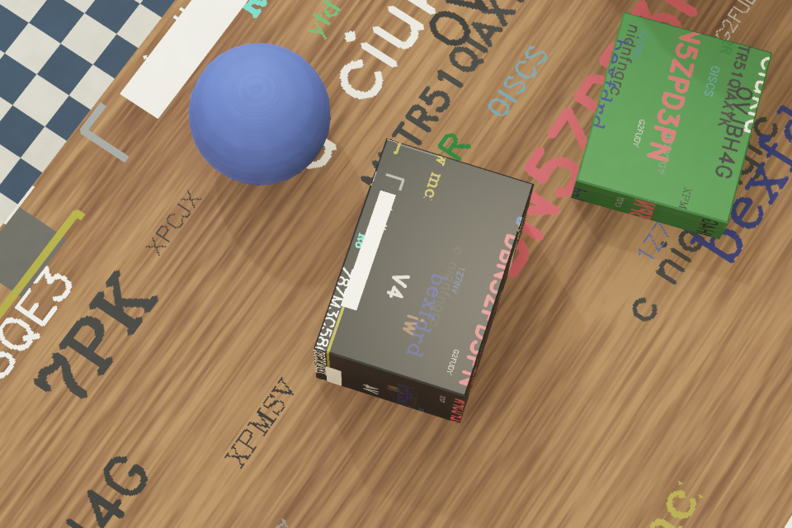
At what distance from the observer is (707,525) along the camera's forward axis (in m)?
0.972

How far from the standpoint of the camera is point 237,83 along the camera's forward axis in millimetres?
961

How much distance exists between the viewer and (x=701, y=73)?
100.8 cm

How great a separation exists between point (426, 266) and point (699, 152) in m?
0.149

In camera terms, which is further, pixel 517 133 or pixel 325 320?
pixel 517 133

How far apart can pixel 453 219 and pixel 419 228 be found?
0.016 m

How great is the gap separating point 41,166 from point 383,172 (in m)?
0.753

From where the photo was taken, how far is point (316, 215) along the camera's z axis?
3.322 ft

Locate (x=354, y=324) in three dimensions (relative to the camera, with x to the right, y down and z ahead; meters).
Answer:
(-0.019, 0.027, 0.939)

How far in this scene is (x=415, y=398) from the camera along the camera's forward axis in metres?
0.963

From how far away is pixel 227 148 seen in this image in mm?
966

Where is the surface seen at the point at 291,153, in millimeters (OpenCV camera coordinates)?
(-48, -51, 970)

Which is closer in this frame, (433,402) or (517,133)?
(433,402)

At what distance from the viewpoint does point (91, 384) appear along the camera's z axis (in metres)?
0.987

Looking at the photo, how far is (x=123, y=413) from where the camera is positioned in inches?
38.72

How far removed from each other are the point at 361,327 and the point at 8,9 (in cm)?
84.9
